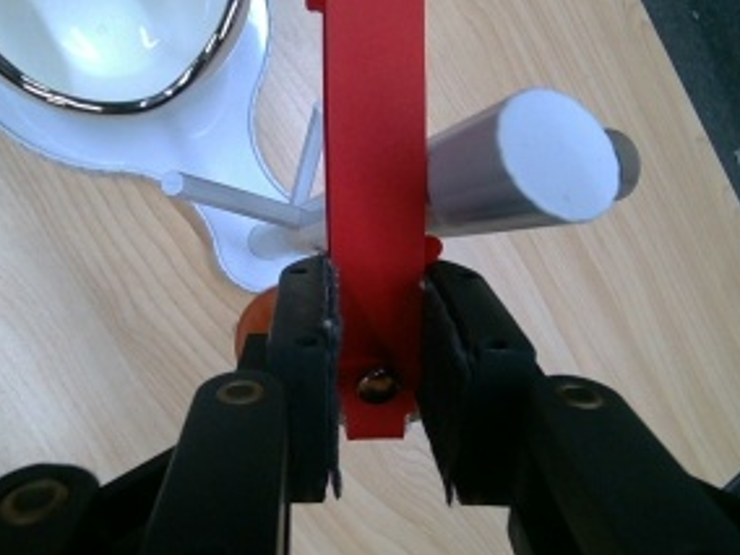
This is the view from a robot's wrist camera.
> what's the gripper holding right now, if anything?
a flat red strip
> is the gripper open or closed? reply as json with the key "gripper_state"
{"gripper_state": "closed"}
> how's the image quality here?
it's fairly bright but a bit soft and grainy, with low detail.
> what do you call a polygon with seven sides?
a seven-sided polygon is called a heptagon.
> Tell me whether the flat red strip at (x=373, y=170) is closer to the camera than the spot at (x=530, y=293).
Yes.
